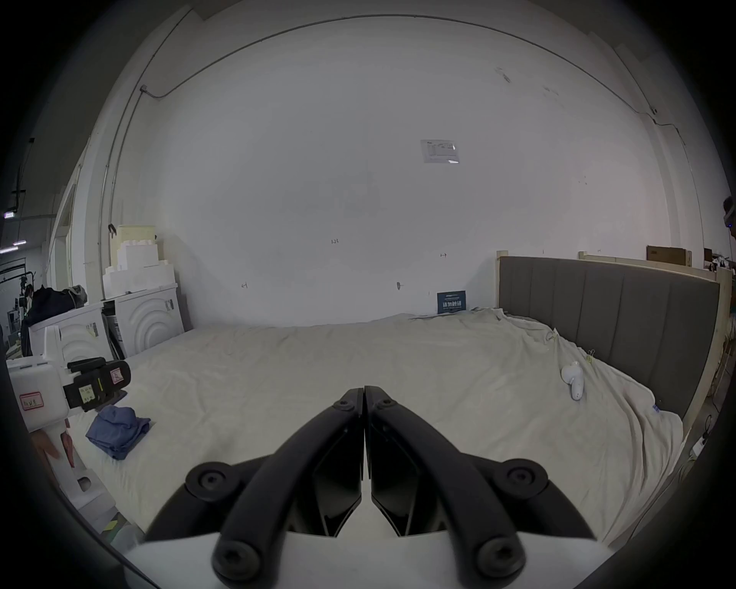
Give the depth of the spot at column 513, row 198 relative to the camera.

Along the camera's viewing axis, the spot at column 513, row 198 is 108.4 centimeters out.

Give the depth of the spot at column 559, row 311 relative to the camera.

Along the camera's viewing axis, the spot at column 559, row 311 is 57.7 centimeters out.

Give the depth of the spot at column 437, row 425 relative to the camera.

Along the camera's viewing axis, the spot at column 437, row 425 is 37.8 centimeters out.

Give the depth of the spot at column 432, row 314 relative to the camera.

Along the camera's viewing axis, the spot at column 432, row 314 is 123.6 centimeters out.

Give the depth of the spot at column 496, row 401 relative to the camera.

Along the camera's viewing axis, the spot at column 496, row 401 is 40.8 centimeters out.

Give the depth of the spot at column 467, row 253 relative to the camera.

Along the camera's viewing axis, the spot at column 467, row 253 is 116.7 centimeters out.

